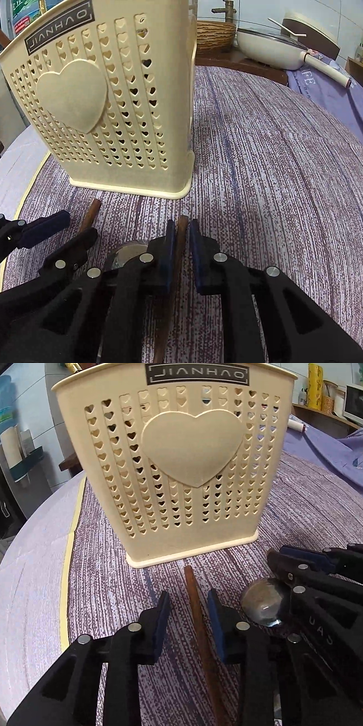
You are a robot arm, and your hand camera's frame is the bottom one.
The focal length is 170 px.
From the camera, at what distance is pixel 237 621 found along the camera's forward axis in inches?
3.16

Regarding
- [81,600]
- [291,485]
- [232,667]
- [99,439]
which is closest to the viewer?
[99,439]

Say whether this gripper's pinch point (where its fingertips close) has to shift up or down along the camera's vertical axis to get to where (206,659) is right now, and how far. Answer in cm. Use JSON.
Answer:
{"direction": "down", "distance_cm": 3.7}

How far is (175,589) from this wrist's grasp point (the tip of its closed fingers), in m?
0.012

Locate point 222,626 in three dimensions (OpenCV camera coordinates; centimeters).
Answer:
(2.0, 4.1, 7.6)

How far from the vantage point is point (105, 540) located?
7.05 inches

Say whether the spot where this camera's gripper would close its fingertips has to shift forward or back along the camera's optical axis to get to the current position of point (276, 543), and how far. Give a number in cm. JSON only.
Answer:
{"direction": "forward", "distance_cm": 2.6}

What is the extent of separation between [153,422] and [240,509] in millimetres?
92

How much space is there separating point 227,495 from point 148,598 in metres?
0.099

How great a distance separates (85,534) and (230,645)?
0.199 m

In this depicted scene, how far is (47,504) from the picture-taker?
267 mm

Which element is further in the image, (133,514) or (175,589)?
(175,589)

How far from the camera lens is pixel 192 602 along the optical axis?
0.124 m

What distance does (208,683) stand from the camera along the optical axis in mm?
84

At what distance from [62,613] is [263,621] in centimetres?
17.3

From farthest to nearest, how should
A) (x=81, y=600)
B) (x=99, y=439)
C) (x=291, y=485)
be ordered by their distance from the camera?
(x=291, y=485) > (x=81, y=600) > (x=99, y=439)

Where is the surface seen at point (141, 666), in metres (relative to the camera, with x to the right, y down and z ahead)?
(-0.029, 0.084, 0.095)

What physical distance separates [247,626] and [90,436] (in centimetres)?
12.3

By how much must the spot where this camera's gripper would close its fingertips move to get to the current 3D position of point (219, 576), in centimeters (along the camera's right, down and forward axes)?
(2.5, -1.3, 0.9)

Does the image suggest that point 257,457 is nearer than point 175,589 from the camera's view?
Yes

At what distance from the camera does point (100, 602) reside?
0.429 ft

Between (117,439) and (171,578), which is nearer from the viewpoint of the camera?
(117,439)

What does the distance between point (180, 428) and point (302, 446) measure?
66.3 cm

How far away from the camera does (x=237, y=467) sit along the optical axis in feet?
0.324

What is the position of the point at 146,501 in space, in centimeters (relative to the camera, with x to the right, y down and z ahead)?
(-2.2, -2.8, 10.6)

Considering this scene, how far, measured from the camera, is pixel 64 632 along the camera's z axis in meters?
0.111

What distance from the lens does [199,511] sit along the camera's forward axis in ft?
0.398
